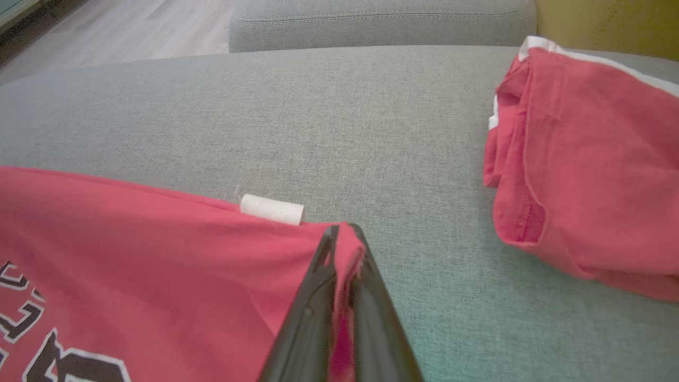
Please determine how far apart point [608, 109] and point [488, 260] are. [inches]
about 4.3 in

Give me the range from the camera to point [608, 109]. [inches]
about 5.6 in

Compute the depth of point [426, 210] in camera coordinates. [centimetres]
about 16.8 cm

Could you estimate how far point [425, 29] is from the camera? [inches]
about 16.3 in

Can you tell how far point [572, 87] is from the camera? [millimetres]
about 140 mm

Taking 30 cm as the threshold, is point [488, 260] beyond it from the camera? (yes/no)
no

